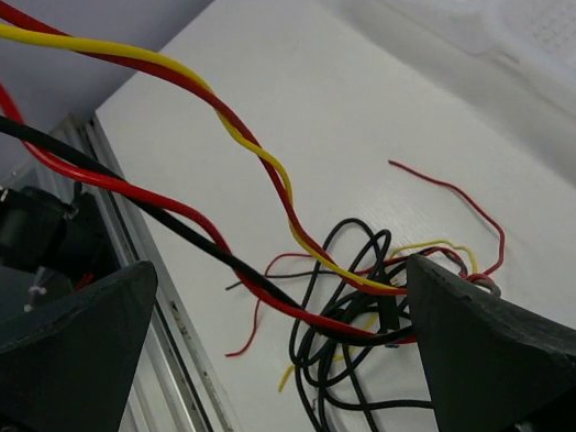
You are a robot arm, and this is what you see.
Input: Is the surface at (110, 346) out past 19 cm from the camera?
Output: No.
Input: So how far away from us is the surface at (54, 407) in this picture? Use centimetres.
Output: 8.7 cm.
Input: Give me the range from the camera to the surface at (380, 379). Use centimetres.
Output: 35.7 cm.
Input: Quick one: depth of the surface at (162, 360)? Use centimetres.
Output: 46.2 cm.
Input: What is the depth value of the surface at (353, 225)? Use centimetres.
Output: 42.3 cm.
Input: what's the real distance the surface at (380, 379) to the surface at (331, 28)
Use centimetres.
Output: 41.3 cm.
